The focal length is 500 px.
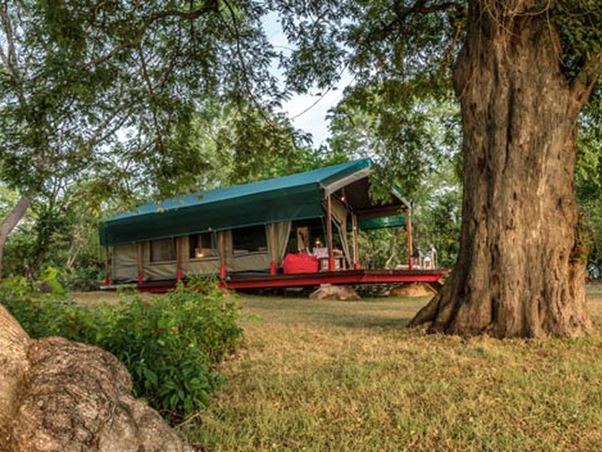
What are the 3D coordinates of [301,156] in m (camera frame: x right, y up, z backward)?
(0.00, 1.25, -9.11)

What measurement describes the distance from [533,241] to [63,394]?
502 centimetres

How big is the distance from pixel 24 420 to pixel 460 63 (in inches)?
238

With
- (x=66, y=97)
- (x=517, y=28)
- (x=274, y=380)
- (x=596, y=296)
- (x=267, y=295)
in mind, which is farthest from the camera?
(x=267, y=295)

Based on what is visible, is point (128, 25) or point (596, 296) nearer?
point (128, 25)

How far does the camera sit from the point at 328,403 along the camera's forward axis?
11.4 feet

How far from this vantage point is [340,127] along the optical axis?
11108 millimetres

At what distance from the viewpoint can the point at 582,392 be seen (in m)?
3.58

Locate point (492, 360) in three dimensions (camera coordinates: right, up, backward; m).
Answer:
(1.71, -1.20, -4.51)

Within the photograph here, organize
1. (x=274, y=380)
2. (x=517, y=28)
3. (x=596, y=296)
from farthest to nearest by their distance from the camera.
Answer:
(x=596, y=296)
(x=517, y=28)
(x=274, y=380)

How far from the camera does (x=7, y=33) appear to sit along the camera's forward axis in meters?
16.5

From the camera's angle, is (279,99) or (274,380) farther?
(279,99)

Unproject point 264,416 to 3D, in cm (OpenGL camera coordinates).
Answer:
(-24, -124, -328)

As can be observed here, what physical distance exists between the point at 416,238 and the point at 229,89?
17952 mm

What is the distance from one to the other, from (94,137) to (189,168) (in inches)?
69.5

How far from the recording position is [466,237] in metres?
6.10

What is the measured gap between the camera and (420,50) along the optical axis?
353 inches

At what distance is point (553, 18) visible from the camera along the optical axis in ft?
17.9

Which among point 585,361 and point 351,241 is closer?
point 585,361

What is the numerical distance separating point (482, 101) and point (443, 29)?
3272 millimetres

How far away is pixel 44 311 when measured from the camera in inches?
175

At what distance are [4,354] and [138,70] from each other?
674 centimetres

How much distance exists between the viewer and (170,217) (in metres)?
16.6
